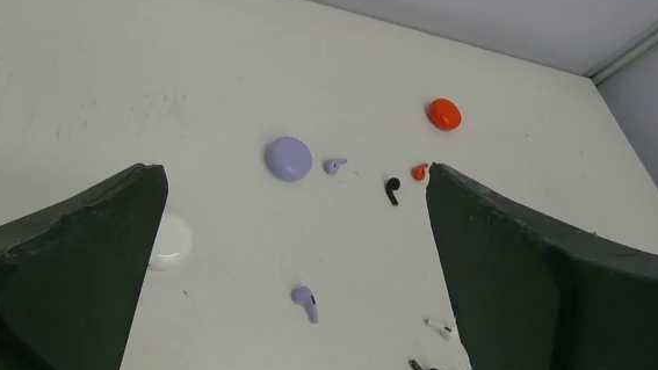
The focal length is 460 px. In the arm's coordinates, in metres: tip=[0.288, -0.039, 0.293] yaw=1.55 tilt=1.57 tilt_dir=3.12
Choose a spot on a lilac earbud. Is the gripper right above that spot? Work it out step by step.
Lilac earbud: pixel (303, 296)
Going straight down, the gripper lands at: (153, 351)
Offset right in the picture ≈ 0.122 m
Offset up in the picture ≈ 0.057 m
Picture right, in the arm's axes = (cos(yaw), sin(yaw)) = (cos(1.55), sin(1.55)) = (0.021, 1.000)
Picture up, in the arm's axes = (-sin(yaw), cos(yaw)) = (-1.000, 0.021)
Move = offset right × picture right + offset up × picture up = 0.122 × (0.021, 1.000) + 0.057 × (-1.000, 0.021) = (-0.054, 0.123) m
New position = tip + move = (0.288, -0.039) + (-0.054, 0.123) = (0.234, 0.084) m
Distance to move = √((-0.054)² + 0.123²) = 0.134 m
Lined up (within 0.02 m)? 0.134 ≥ 0.02, so no
